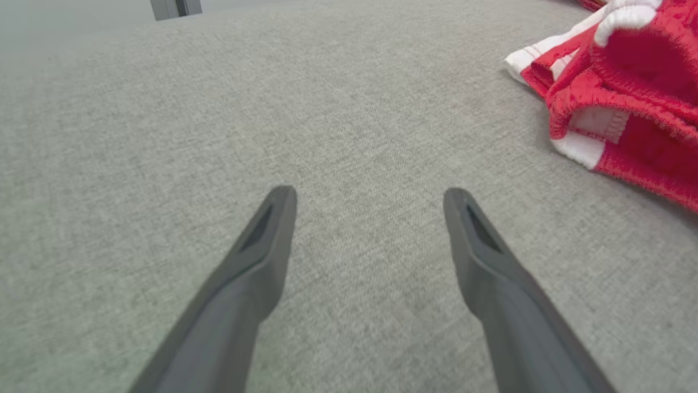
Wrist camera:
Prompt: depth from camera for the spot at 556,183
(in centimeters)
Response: The camera is 14.8 cm from the spot at 556,183.

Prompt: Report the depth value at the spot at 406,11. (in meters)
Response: The camera is 0.277 m from the spot at 406,11.

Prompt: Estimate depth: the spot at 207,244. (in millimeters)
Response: The spot at 207,244 sits about 125 mm away.

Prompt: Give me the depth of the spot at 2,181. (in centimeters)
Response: Close to 14.4 cm.

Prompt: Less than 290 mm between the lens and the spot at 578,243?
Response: yes

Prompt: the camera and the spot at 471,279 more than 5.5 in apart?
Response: no

